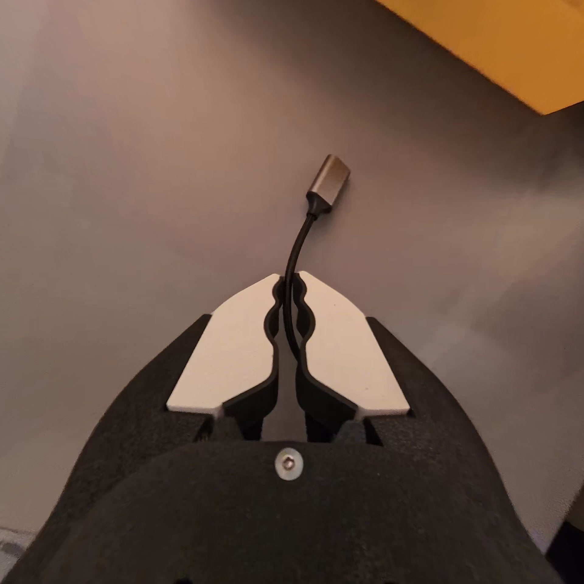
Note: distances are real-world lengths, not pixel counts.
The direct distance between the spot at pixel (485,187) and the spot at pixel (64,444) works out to 34.2 centimetres.
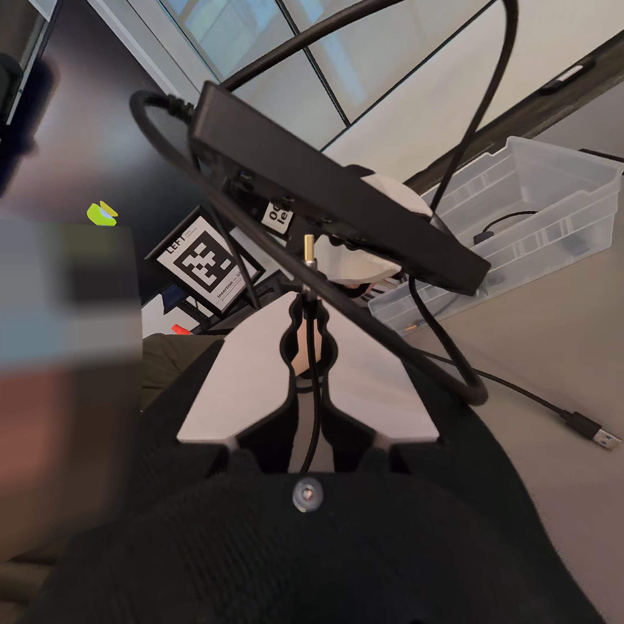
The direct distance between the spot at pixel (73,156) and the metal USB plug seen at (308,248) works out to 178.5 centimetres.
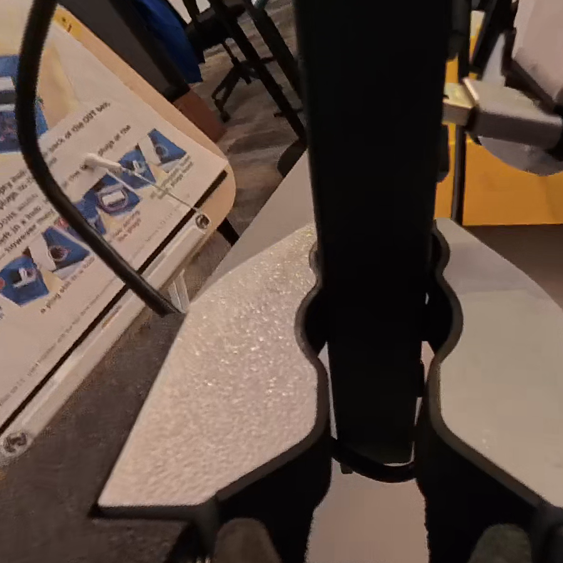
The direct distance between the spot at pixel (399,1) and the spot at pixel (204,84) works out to 453.5 centimetres.
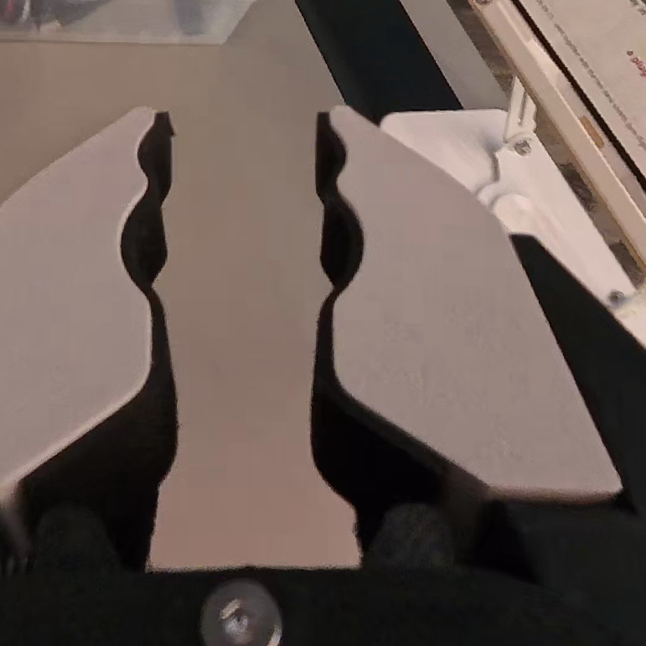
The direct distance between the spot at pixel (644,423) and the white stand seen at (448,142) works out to 46.5 centimetres.
